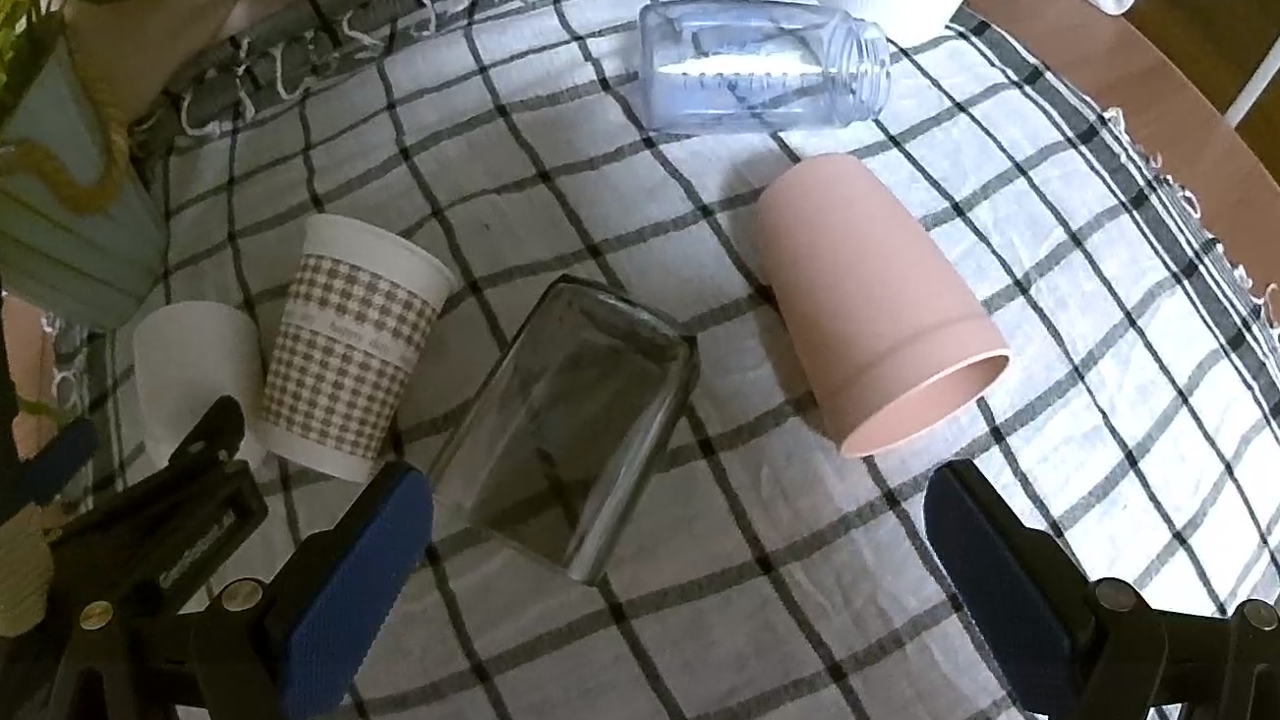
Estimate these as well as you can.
To wedge a folded napkin into the gap between the plain white cup located at column 196, row 351 and the tan cup located at column 895, row 342, which side of the tan cup located at column 895, row 342 should it go against, from the camera's view: right or left?
1. left 2. right
=> 1. left
To approach the tan cup located at column 895, row 342 from the side facing the plain white cup located at column 196, row 351, do I come in from the left or right, in the camera view?
1. right 2. left
=> 2. left
